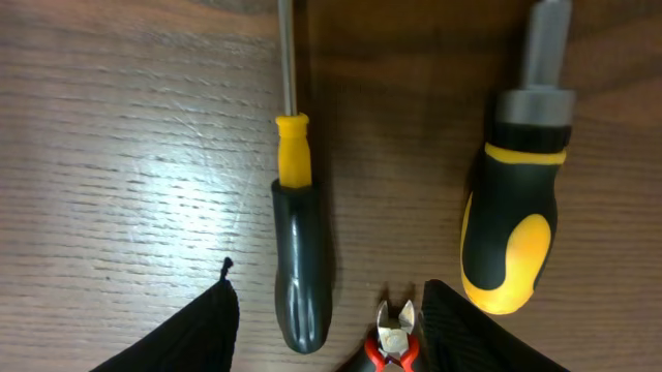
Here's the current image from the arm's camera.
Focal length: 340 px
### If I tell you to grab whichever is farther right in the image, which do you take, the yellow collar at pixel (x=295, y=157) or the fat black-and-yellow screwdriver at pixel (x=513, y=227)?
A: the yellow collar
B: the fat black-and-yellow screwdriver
B

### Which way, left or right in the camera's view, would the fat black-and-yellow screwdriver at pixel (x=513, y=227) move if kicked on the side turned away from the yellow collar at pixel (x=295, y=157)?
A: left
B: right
A

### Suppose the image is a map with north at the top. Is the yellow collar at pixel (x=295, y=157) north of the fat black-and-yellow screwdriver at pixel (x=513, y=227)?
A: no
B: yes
B

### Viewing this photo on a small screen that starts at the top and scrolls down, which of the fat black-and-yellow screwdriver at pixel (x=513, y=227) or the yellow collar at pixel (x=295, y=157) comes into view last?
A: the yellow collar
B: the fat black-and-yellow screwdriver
B

